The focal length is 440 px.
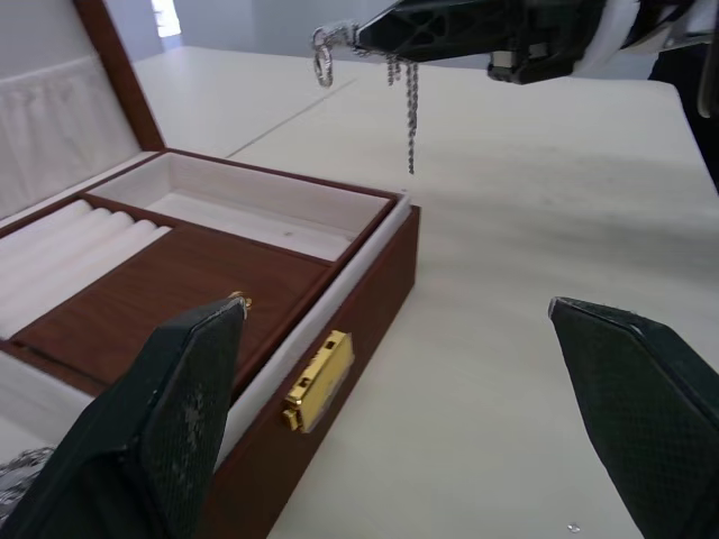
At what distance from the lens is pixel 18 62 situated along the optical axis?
0.730 ft

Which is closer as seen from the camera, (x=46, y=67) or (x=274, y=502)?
(x=274, y=502)

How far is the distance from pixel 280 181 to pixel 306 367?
0.129 meters

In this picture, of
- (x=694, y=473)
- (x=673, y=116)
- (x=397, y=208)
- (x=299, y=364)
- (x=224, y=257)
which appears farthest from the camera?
(x=673, y=116)

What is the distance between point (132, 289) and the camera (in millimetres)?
162

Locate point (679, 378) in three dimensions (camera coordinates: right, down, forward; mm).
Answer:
(46, 16, 63)

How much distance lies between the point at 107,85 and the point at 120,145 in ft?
0.113

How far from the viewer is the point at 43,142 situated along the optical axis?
0.763 ft

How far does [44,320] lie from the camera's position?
0.490 feet

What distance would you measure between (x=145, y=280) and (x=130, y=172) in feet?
0.355

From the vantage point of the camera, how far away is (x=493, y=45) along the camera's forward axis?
0.192m

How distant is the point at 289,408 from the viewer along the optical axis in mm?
136

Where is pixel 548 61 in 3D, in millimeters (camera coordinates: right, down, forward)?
(83, -91, 194)

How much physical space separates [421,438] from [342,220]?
0.113m

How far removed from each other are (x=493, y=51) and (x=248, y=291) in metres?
0.148

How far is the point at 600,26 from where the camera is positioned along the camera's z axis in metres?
0.186

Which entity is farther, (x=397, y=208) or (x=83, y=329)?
(x=397, y=208)

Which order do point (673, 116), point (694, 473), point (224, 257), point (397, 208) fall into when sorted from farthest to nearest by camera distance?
point (673, 116) > point (397, 208) > point (224, 257) > point (694, 473)

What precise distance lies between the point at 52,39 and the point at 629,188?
39.7cm

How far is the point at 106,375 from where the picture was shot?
12.9cm

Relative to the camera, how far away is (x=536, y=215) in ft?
1.036

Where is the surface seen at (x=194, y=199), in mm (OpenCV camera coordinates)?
(-102, -42, 273)

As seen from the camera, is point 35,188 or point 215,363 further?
point 35,188
